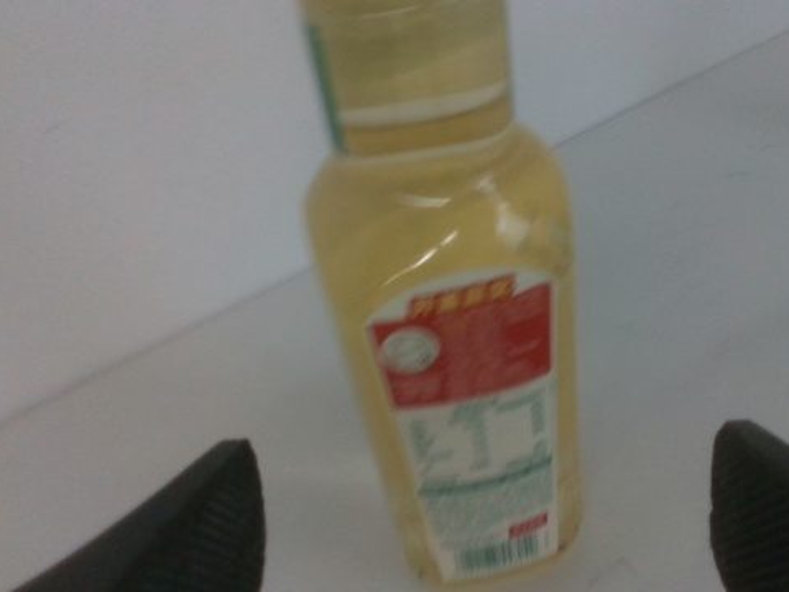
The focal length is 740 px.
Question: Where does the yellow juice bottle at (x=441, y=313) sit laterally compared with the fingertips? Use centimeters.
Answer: About 0.9 cm to the left.

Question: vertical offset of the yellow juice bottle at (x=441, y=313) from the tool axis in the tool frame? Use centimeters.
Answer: 1.2 cm up in the tool frame.

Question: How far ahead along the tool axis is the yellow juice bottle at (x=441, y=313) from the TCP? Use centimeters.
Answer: 4.4 cm more.

